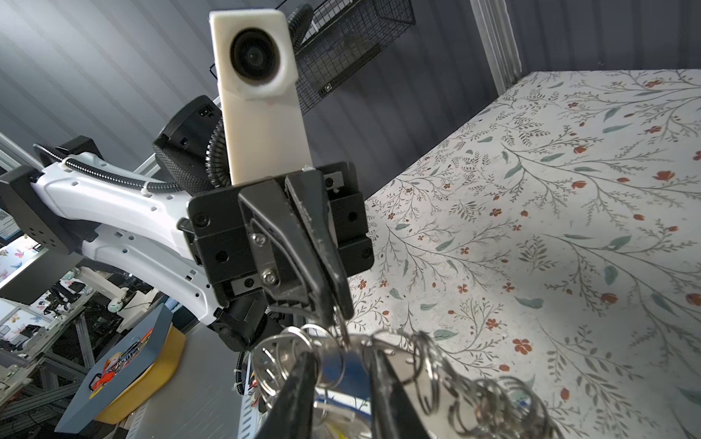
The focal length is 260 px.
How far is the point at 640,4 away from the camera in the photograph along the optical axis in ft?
1.360

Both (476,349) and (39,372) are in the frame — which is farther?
(39,372)

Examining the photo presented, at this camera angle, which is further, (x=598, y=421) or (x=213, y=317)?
(x=213, y=317)

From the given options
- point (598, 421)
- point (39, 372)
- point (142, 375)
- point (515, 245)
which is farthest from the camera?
point (39, 372)

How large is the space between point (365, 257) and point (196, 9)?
0.617 metres

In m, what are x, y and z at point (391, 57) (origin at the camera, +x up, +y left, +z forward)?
(0.369, -0.097, 0.628)

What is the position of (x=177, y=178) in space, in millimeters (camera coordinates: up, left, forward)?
(32, 144, 211)

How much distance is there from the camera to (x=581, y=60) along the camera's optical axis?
53.8 centimetres

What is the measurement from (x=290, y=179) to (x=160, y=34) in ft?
1.980

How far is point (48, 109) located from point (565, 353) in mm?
922

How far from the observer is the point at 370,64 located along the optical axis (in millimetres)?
625

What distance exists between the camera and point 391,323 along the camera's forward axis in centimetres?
39.5

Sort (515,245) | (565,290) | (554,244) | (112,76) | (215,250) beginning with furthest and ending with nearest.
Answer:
1. (112,76)
2. (515,245)
3. (554,244)
4. (565,290)
5. (215,250)

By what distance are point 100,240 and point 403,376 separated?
41.7 cm

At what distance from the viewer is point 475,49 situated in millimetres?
669

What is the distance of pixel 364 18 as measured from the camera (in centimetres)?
56.6

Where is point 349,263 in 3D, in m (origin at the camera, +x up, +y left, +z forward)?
(-0.026, 0.001, 0.168)

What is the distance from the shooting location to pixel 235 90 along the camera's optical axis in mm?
120

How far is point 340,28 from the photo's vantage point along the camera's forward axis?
561 mm

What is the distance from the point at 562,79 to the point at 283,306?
2.299 ft

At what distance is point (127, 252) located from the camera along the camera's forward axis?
13.75 inches

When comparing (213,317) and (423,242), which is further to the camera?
(423,242)

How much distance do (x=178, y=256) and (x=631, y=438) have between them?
513 mm
